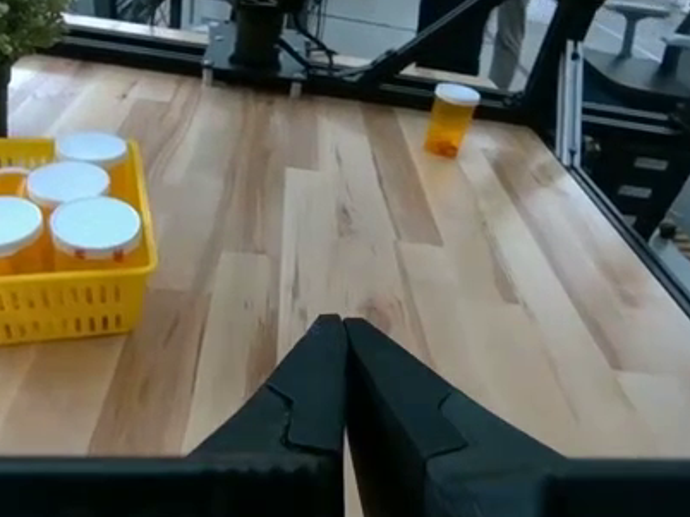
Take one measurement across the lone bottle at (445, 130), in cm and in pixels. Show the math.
Physical size: about 7.6 cm
Opposite edges: (437, 155), (460, 85)
Size in the image = sqrt((460 - 437)^2 + (155 - 85)^2) = 74 px
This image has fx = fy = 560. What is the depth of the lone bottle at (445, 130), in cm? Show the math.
Distance from the camera = focal length * physical size / size in the image = 560 * 7.6 / 74 = 57.5 cm
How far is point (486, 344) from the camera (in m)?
0.363
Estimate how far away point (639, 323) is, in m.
0.407
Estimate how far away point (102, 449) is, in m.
0.263
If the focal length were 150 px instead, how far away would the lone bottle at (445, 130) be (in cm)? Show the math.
Distance from the camera = focal length * physical size / size in the image = 150 * 7.6 / 74 = 15.4 cm
